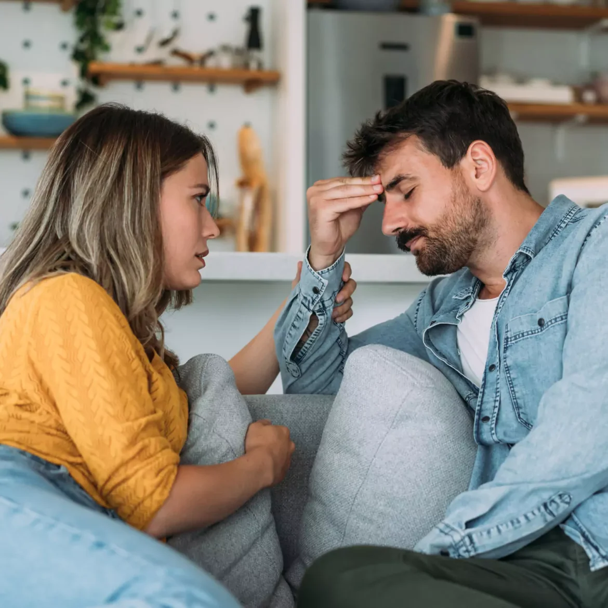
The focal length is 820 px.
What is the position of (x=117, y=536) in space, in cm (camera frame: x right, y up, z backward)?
(-18, -23, -80)

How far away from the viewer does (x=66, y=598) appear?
772 millimetres

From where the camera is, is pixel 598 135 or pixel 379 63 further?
pixel 598 135

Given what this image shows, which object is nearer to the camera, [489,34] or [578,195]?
[578,195]

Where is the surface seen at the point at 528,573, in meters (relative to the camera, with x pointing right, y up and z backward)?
(0.29, -0.35, -1.06)

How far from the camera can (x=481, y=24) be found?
4105 millimetres

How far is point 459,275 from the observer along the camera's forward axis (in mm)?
1720

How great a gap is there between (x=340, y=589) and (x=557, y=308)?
2.04ft

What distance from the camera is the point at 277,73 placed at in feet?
12.0

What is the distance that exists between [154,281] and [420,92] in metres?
0.73

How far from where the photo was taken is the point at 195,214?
130 cm

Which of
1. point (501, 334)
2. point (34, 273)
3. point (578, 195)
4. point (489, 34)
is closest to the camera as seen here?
point (34, 273)

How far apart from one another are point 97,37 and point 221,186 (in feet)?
2.81

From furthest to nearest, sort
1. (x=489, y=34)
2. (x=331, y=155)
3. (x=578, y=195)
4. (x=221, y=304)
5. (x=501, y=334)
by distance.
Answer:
(x=489, y=34)
(x=331, y=155)
(x=578, y=195)
(x=221, y=304)
(x=501, y=334)

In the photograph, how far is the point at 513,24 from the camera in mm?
4168

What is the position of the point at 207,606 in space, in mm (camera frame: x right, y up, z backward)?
(-84, -262, -708)

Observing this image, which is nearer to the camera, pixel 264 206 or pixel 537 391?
pixel 537 391

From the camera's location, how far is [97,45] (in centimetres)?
362

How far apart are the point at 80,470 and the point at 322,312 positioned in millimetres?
734

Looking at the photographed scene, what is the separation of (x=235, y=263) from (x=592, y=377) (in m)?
0.99

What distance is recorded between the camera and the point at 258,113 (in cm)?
394

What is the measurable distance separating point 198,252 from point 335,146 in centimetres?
224

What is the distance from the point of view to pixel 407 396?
46.8 inches
